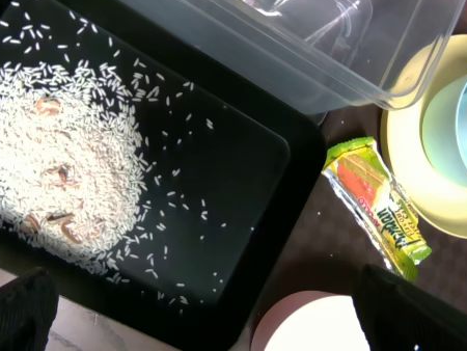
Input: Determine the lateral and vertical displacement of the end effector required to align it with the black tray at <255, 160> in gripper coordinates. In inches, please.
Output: right by 1.8 inches, then down by 1.9 inches
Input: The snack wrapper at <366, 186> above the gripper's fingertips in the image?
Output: yes
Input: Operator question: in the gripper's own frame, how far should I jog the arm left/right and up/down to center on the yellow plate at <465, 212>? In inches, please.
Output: right by 9.9 inches, then down by 4.3 inches
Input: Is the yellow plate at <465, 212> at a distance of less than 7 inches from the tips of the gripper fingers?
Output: no
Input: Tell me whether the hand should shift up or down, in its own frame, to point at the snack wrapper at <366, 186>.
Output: down
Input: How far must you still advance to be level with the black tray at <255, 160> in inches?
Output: 7.2 inches
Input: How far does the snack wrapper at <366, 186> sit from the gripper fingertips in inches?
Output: 9.8 inches
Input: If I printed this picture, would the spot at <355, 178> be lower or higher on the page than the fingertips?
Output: higher
